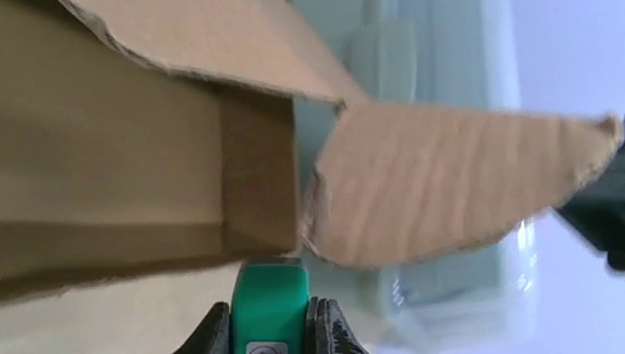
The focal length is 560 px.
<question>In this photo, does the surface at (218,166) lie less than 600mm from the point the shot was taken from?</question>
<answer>yes</answer>
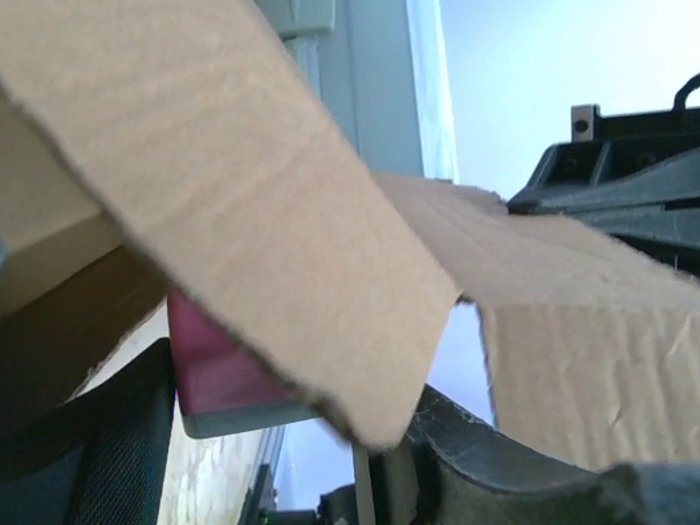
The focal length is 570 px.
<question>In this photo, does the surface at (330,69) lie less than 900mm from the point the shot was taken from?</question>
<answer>yes</answer>
